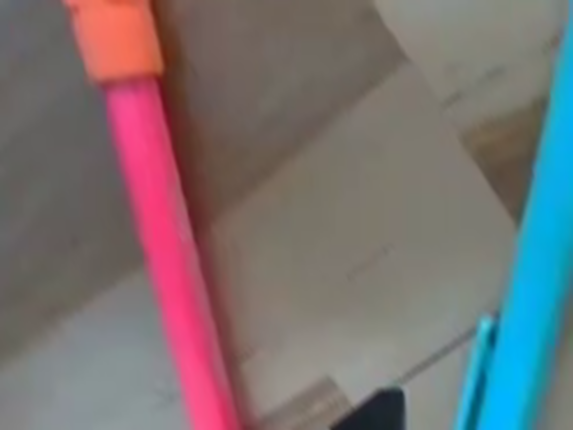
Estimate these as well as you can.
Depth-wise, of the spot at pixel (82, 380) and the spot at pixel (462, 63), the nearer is the spot at pixel (462, 63).
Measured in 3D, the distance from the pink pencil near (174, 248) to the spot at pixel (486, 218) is 4.7 cm.
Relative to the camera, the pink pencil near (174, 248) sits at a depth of 11.7 cm.
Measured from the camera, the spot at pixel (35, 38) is 11.8 cm away.
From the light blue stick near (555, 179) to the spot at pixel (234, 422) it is 6.5 cm.
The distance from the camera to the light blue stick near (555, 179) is 10.4 cm.
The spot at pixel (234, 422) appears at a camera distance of 12.6 cm.
